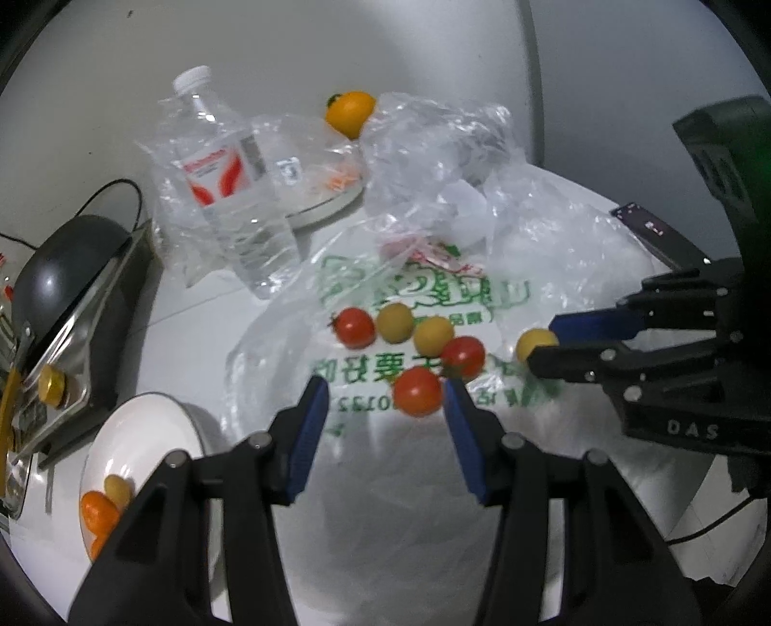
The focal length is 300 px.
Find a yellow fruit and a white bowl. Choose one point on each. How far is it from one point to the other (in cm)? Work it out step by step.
Yellow fruit: pixel (434, 331), depth ≈ 18.0 cm
White bowl: pixel (148, 426), depth ≈ 16.7 cm
Offset in the image plane ≈ 23.4 cm
Depth offset = 18.0 - 16.7 = 1.3 cm
Straight-line distance = √(offset in the image plane² + depth offset²) = √(23.4² + 1.3²) = 23.4 cm
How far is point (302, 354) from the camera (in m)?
0.20
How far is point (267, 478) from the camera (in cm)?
6.6
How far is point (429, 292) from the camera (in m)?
0.23
